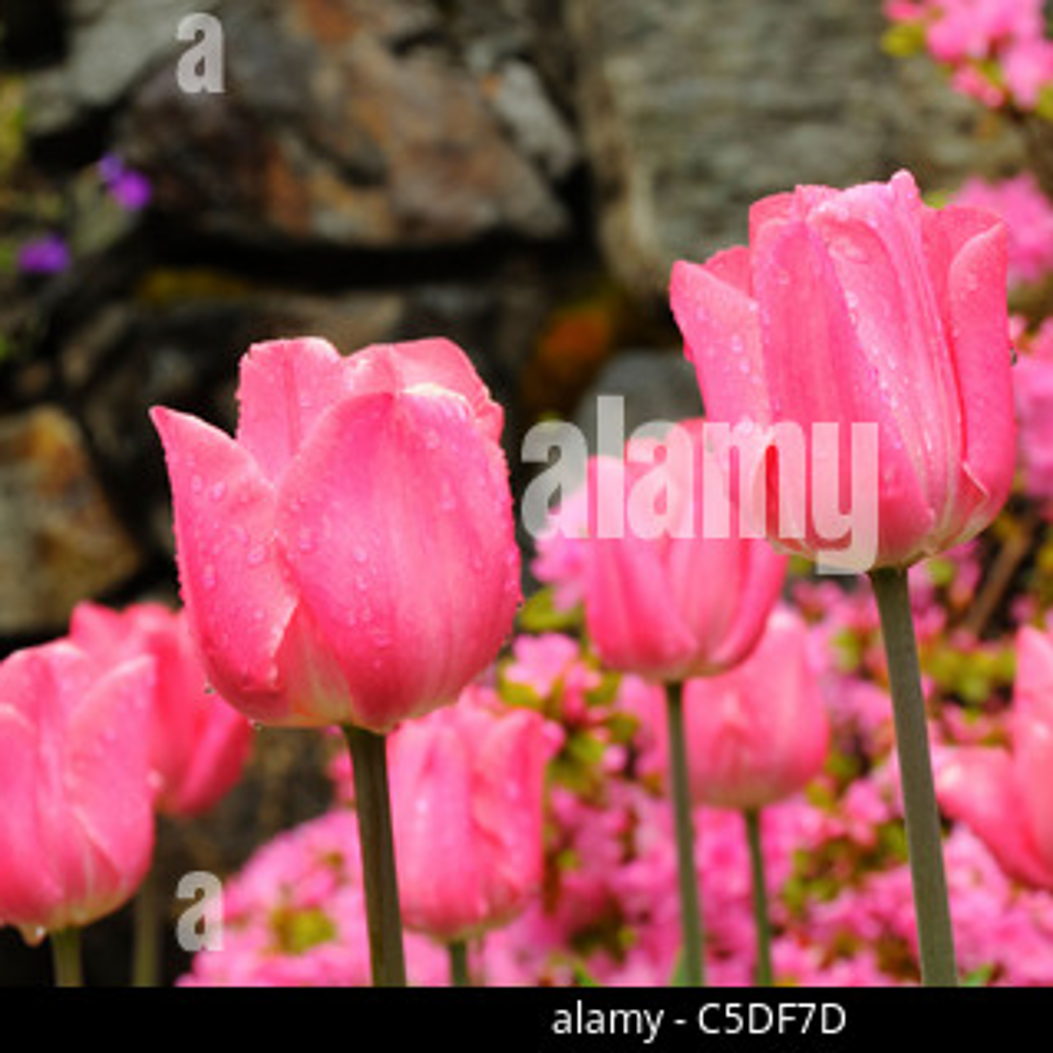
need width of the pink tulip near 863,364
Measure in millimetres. Approx. 56mm.
